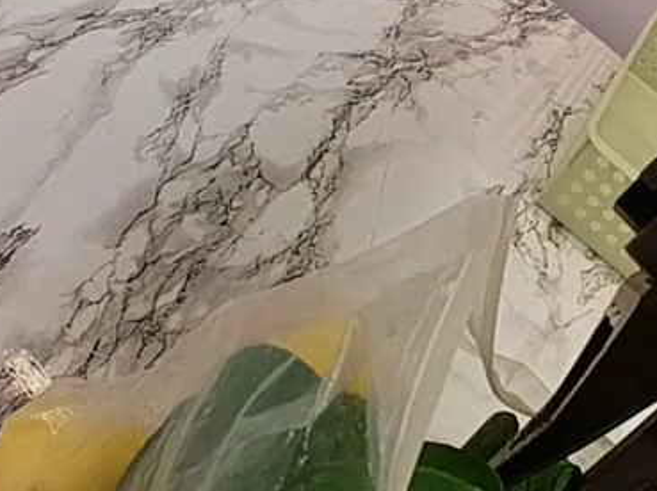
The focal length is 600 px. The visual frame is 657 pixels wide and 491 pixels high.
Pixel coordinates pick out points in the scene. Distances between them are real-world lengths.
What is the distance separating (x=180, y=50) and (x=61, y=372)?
23.6 centimetres

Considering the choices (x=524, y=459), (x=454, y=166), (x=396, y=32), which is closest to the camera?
(x=524, y=459)

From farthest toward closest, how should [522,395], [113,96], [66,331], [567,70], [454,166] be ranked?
[567,70] > [454,166] > [113,96] > [522,395] > [66,331]

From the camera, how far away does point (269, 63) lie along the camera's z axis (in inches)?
16.25

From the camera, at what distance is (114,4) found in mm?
404

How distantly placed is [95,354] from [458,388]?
0.194m

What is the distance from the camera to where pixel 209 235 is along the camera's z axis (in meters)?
0.331

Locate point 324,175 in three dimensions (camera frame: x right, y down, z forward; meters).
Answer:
(-0.002, -0.044, 0.374)

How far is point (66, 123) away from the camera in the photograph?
34.2cm

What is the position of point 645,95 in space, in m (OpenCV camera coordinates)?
(0.323, -0.153, 0.542)

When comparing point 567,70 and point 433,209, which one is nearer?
point 433,209

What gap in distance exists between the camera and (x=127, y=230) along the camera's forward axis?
31.9 centimetres

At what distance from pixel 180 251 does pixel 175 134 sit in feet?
0.270

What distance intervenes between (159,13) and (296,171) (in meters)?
0.169

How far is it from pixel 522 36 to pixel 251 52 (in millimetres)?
273

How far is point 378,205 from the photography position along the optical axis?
1.229 ft

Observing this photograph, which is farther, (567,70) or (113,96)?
(567,70)

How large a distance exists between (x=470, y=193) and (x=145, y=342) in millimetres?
237

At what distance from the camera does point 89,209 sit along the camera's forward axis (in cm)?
31.9

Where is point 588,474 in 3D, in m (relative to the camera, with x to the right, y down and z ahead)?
(0.069, 0.063, 0.145)

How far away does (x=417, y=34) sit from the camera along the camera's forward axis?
480mm

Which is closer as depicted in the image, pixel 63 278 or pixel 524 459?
pixel 524 459

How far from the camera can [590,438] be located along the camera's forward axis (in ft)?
0.441
